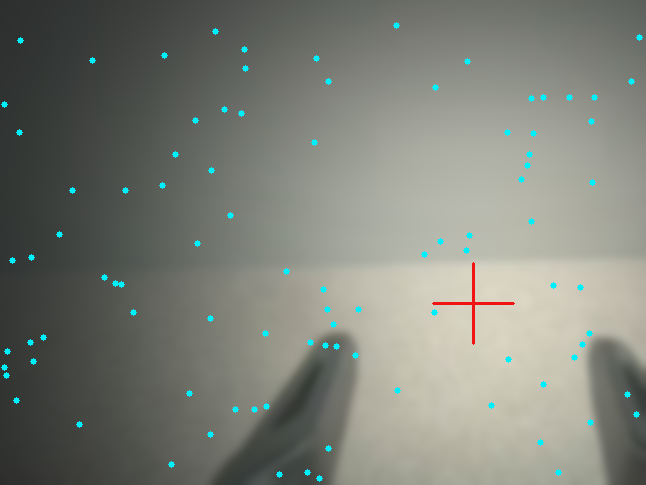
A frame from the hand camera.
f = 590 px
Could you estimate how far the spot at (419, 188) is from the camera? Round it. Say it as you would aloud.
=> sixty-two centimetres
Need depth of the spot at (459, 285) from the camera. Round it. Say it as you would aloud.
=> forty-one centimetres
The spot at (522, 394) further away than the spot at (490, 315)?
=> no
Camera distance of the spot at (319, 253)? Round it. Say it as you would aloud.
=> sixty-eight centimetres
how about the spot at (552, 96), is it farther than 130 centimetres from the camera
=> no
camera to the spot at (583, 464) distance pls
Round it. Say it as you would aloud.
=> twenty-four centimetres
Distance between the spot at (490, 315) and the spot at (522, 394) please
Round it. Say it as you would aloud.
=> eight centimetres
